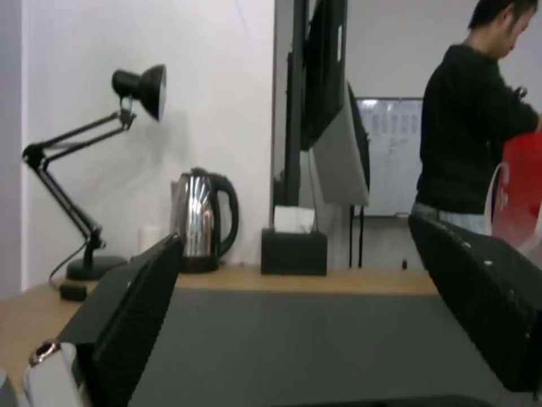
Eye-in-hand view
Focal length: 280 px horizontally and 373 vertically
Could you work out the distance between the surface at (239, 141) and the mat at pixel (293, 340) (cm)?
around 59.1 cm

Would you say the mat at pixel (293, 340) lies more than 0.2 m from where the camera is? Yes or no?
yes

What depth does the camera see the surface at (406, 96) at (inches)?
around 110.1 in

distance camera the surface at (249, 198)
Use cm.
around 91.7 cm

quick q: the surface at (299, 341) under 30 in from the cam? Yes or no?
yes

